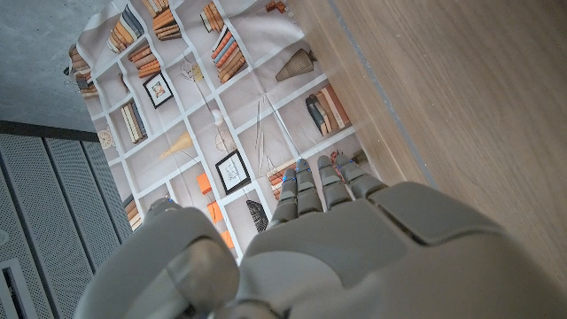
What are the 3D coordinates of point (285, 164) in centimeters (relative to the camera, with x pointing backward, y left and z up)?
(-61.2, -2.0, 0.1)

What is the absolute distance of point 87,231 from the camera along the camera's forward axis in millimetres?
1199

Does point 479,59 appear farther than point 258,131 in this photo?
No

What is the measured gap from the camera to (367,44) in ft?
0.969

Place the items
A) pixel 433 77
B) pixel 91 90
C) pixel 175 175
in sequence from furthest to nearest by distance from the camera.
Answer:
pixel 91 90 → pixel 175 175 → pixel 433 77

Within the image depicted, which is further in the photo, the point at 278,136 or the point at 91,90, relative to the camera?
the point at 91,90

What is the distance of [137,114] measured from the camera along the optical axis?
2.494 feet

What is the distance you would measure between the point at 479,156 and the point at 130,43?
1073 mm

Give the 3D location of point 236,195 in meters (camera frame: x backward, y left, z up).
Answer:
(-0.644, 0.138, -0.092)

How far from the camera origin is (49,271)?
993 mm

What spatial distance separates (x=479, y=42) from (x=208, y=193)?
672mm

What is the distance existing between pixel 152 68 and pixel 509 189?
0.967 m

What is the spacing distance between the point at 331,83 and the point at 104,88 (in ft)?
2.973

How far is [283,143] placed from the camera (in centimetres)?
61.7

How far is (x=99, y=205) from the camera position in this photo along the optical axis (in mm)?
1323

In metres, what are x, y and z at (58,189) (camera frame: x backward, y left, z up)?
(-1.168, 1.309, -0.133)

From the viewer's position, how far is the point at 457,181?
9.74 inches

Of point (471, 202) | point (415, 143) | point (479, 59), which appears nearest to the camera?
point (479, 59)

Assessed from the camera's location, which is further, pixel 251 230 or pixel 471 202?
pixel 251 230

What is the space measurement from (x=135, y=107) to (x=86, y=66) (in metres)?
0.321

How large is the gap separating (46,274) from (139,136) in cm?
89.6

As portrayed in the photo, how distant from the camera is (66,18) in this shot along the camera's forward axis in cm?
82.8

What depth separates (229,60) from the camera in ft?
2.194
